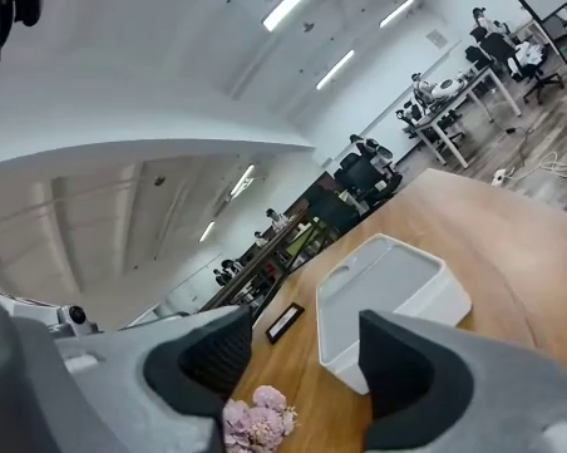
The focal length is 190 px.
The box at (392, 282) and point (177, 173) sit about 4.67m from each other.
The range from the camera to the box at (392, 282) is 0.26m.
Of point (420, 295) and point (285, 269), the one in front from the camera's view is point (420, 295).
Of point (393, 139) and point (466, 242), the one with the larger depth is point (393, 139).
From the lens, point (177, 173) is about 3.95m away.
